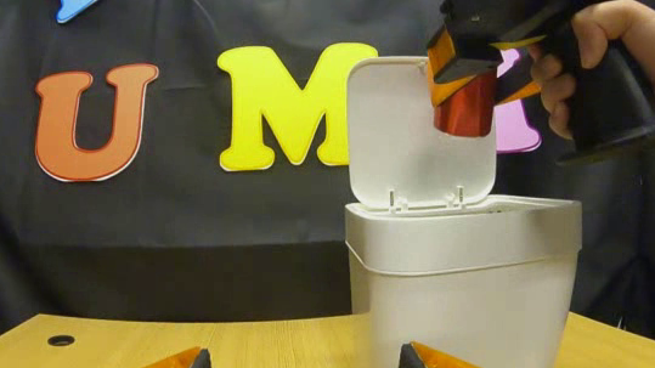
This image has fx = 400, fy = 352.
Q: Roughly how far is point (326, 55) from point (118, 118) in the actual scene?
A: 46.8 cm.
Q: Roughly how far is point (144, 162) from point (300, 261) in the actual scene?
A: 38.7 cm.
Q: Roughly how far is point (543, 238) from point (60, 238) in the actual scene?
A: 81.3 cm.
Q: Which of these is closer to the viewer: point (326, 55) or point (543, 238)?
A: Point (543, 238).
